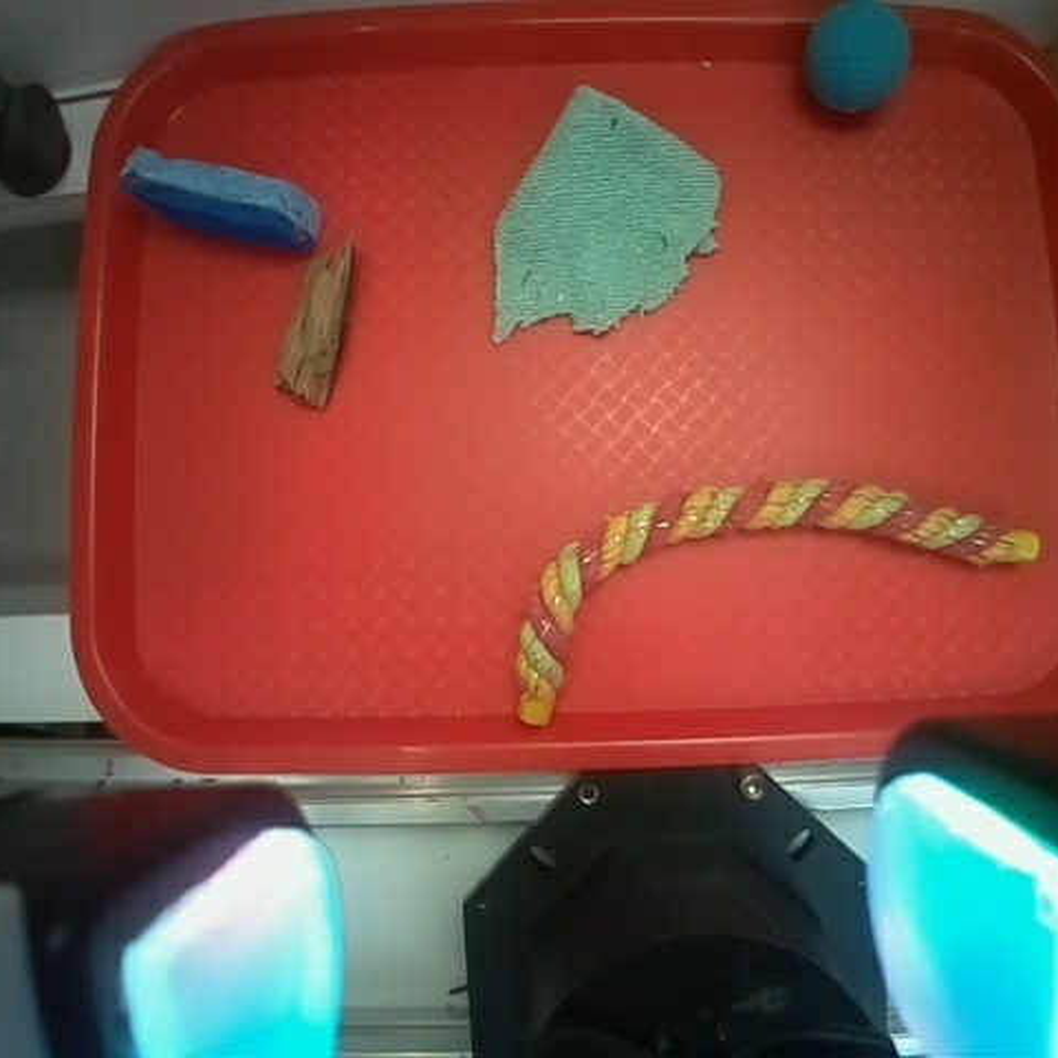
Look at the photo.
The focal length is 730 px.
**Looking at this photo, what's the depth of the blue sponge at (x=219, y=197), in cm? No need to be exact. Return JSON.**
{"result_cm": 26}

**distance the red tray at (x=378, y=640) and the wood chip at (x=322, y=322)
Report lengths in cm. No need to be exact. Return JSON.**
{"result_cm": 12}

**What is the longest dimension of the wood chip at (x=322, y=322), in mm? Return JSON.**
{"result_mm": 59}

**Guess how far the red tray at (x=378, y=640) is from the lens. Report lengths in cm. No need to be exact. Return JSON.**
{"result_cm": 27}

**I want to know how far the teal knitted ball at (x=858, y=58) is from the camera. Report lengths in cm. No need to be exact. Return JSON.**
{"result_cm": 26}

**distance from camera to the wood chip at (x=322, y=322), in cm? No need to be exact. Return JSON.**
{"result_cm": 27}

